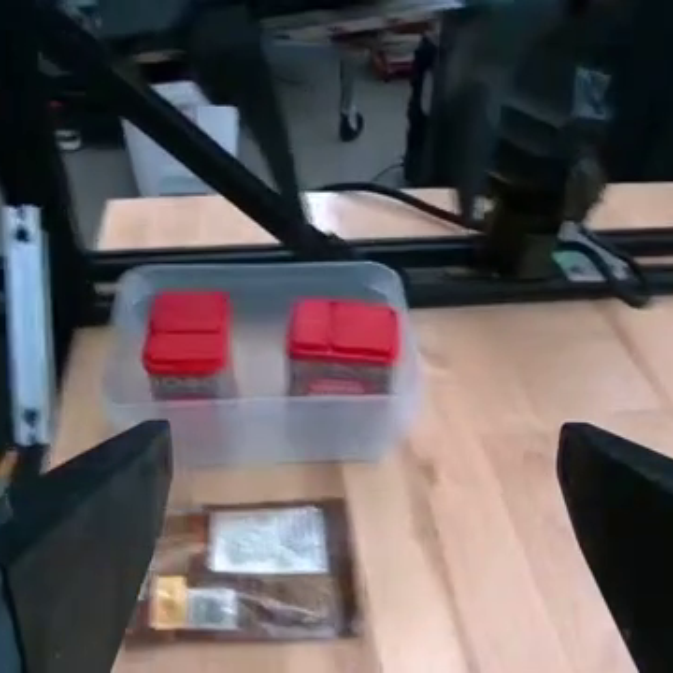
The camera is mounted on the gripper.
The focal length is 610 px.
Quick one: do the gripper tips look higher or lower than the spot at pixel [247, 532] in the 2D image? Higher.
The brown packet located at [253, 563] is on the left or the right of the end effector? Left.
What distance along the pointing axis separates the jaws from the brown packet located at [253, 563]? Approximately 6.5 inches.
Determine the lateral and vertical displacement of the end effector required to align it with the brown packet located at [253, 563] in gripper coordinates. Left: 1.6 inches and down: 6.6 inches.
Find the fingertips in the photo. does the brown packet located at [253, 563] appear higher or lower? Lower.
